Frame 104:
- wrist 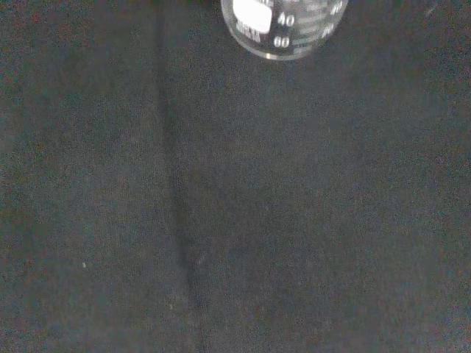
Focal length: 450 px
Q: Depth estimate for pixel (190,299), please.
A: 6.2 in
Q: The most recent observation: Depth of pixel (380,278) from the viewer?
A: 6.4 in
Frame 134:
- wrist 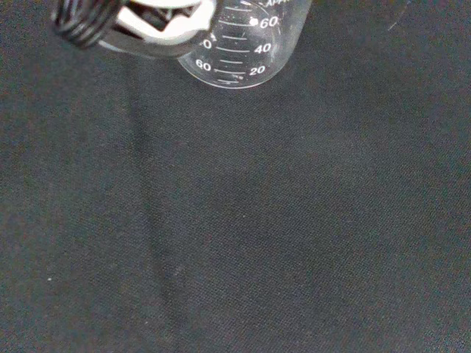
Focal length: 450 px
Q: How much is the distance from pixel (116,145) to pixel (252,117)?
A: 2.2 in
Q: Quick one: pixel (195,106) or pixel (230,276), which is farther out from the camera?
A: pixel (195,106)
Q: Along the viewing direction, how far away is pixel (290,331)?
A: 6.0 in
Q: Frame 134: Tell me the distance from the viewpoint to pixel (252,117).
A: 7.2 in
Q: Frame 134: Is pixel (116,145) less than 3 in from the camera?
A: nope
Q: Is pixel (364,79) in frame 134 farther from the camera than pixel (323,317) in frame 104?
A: yep
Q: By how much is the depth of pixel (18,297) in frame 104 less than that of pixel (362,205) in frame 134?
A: 0.9 in
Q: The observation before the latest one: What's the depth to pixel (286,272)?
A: 6.4 in
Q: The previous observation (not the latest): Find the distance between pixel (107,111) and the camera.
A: 7.1 in
